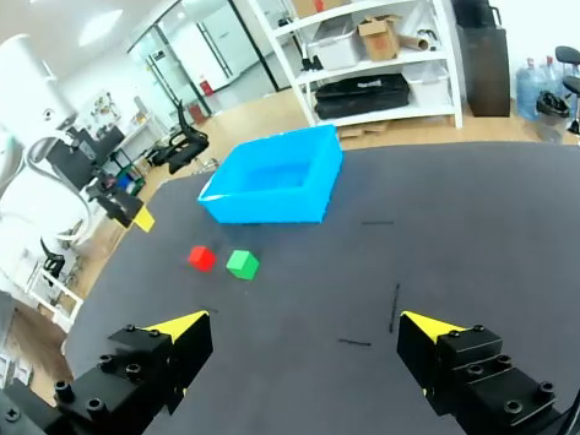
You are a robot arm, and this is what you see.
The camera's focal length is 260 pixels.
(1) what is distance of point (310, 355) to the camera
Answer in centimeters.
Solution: 25.4
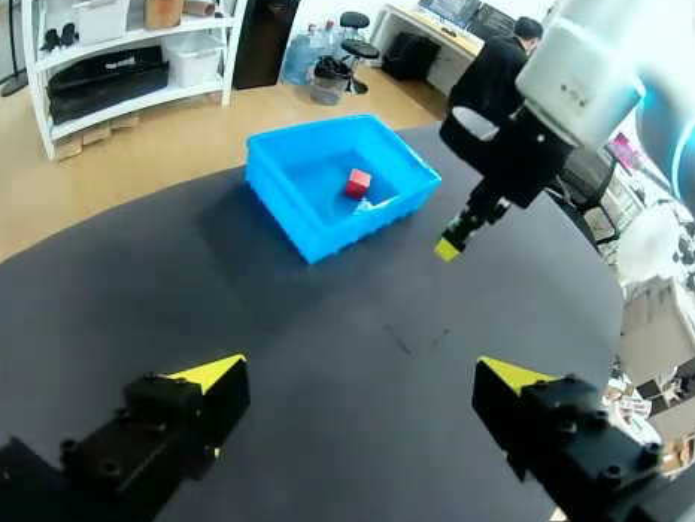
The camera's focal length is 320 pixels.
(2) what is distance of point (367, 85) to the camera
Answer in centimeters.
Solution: 232.5
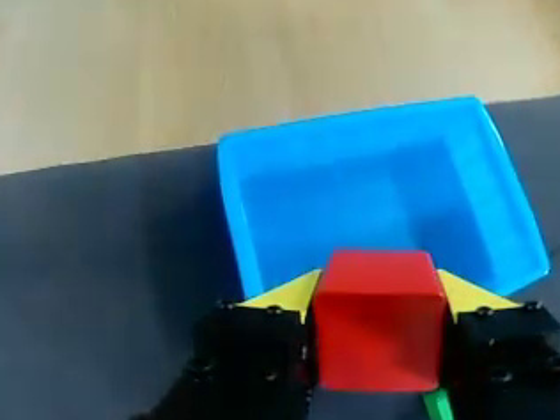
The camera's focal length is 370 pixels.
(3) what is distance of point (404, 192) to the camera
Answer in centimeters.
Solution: 32.6
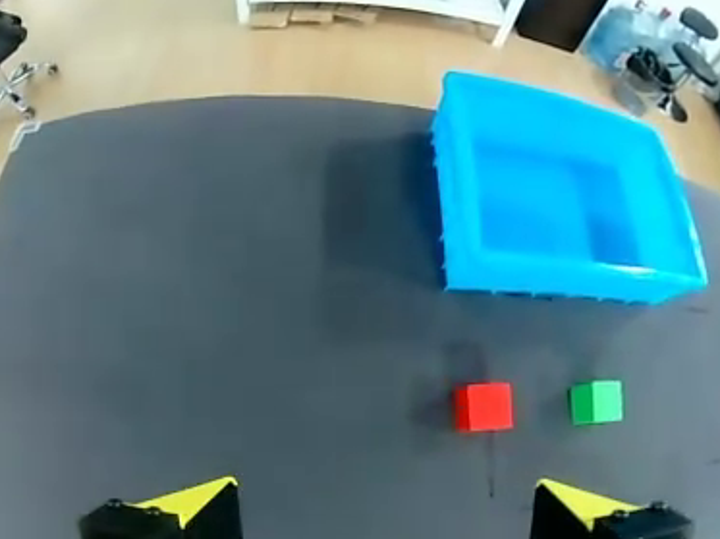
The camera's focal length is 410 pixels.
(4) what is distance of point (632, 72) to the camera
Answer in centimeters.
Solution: 140.5
